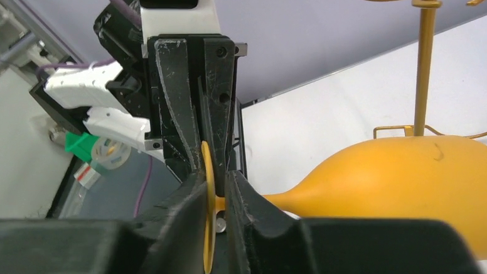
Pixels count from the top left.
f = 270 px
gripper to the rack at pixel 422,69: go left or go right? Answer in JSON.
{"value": "right"}
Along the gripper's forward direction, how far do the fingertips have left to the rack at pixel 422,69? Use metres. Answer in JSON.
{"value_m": 0.132}
